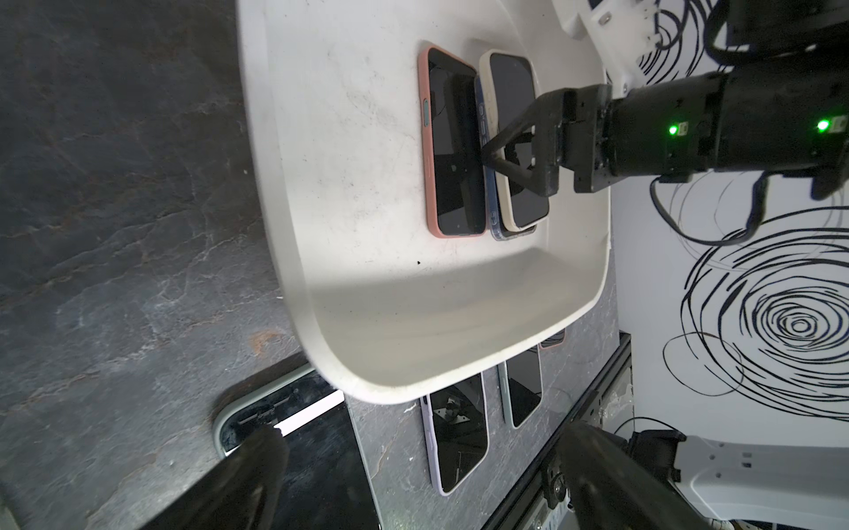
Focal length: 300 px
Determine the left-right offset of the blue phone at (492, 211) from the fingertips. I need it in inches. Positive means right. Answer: 2.8
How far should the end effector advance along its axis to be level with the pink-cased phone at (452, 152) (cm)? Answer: 21.7
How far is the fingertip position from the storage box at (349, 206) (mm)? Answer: 155
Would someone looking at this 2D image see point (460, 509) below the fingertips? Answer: yes
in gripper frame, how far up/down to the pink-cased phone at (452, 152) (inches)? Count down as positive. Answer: -2.2
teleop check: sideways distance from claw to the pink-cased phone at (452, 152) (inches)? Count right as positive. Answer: 1.1
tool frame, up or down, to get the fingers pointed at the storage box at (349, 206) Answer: up
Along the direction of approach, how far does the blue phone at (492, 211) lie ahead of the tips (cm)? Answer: 22.7
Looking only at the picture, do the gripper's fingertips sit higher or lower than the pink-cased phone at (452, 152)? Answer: lower
